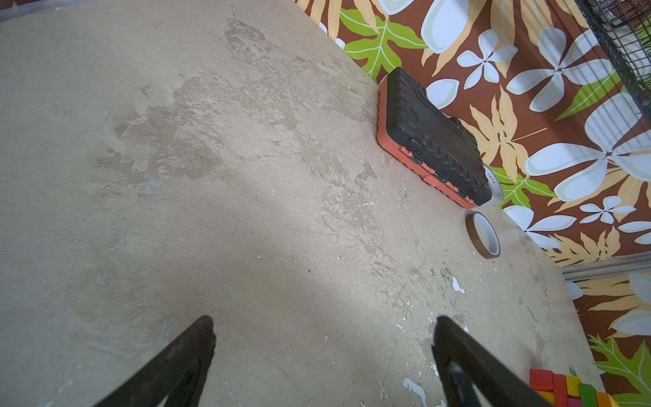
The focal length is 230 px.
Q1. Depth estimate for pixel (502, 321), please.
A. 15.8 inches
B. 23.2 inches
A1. A

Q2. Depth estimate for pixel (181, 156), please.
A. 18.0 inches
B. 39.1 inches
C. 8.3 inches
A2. C

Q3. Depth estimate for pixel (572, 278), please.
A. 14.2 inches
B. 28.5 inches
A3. B

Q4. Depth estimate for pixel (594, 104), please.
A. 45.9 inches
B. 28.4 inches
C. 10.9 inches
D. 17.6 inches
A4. D

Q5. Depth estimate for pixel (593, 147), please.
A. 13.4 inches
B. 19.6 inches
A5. B

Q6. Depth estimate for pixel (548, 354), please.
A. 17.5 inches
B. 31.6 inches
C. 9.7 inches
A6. A

